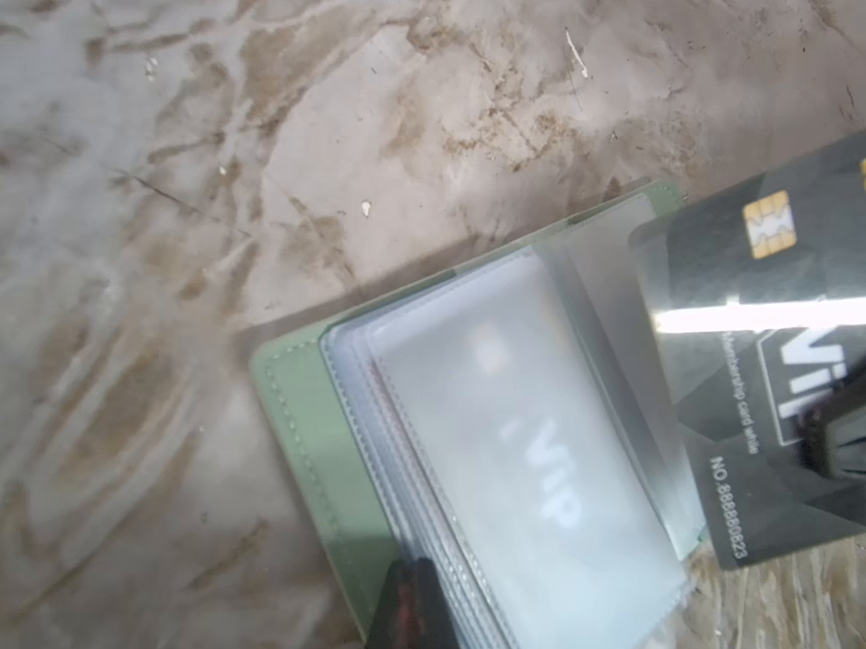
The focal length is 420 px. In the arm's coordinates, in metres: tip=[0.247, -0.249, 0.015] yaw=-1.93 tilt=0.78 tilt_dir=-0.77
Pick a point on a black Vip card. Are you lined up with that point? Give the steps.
Black Vip card: pixel (781, 274)
Where the gripper would land if it went straight down: (394, 584)
Offset right in the picture: about 0.072 m
Offset up in the picture: about 0.064 m
Picture right, in the arm's axes = (cos(yaw), sin(yaw)) = (cos(-1.93), sin(-1.93)) = (-0.352, -0.936)
Picture up, in the arm's axes = (-sin(yaw), cos(yaw)) = (0.936, -0.352)
Move = offset right * picture right + offset up * picture up = 0.072 * (-0.352, -0.936) + 0.064 * (0.936, -0.352) = (0.035, -0.090) m
New position = tip + move = (0.247, -0.249) + (0.035, -0.090) = (0.282, -0.339) m
Length of the move = sqrt(0.035^2 + (-0.090)^2) = 0.097 m
Lined up (within 0.02 m)? 0.097 >= 0.02, so no
